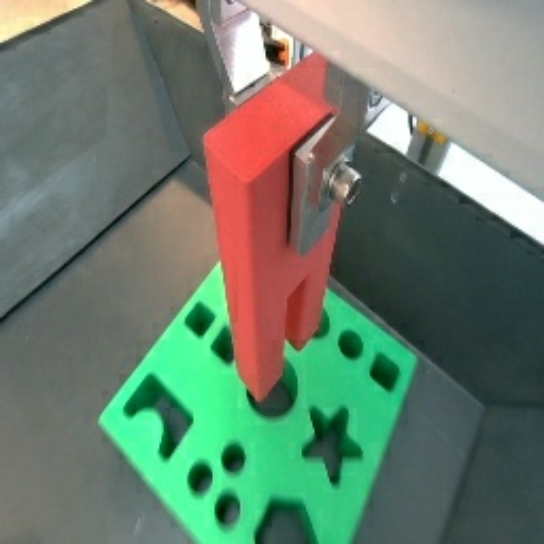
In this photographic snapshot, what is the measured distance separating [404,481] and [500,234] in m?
0.206

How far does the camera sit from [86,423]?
35.9 cm

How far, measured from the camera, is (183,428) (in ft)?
1.166

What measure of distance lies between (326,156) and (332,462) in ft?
0.950

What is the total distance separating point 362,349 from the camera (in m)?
0.355

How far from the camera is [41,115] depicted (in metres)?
0.437

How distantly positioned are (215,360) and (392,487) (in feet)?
0.677

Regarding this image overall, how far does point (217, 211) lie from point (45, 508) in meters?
0.333

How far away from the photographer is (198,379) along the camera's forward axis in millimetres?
333

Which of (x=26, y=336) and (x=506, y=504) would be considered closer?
(x=506, y=504)

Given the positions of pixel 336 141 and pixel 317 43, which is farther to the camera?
pixel 336 141

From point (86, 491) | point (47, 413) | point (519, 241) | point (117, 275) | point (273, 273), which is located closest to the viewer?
point (273, 273)

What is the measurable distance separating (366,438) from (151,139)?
0.436 metres

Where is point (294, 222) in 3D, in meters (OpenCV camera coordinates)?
(0.012, -0.016, 0.139)

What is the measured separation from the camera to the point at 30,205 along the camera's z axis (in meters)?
0.426

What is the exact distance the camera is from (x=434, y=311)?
37.8cm

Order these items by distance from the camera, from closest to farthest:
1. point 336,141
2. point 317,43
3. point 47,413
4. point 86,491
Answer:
1. point 317,43
2. point 336,141
3. point 86,491
4. point 47,413

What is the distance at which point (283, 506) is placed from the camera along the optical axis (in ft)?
1.007

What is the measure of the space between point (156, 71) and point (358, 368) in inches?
17.62

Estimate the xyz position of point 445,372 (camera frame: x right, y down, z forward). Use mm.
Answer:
(215, 91, 395)

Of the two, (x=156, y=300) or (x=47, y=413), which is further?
(x=156, y=300)

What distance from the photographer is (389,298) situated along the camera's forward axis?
1.347 feet

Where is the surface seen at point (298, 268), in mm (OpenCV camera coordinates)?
(17, -1, 176)
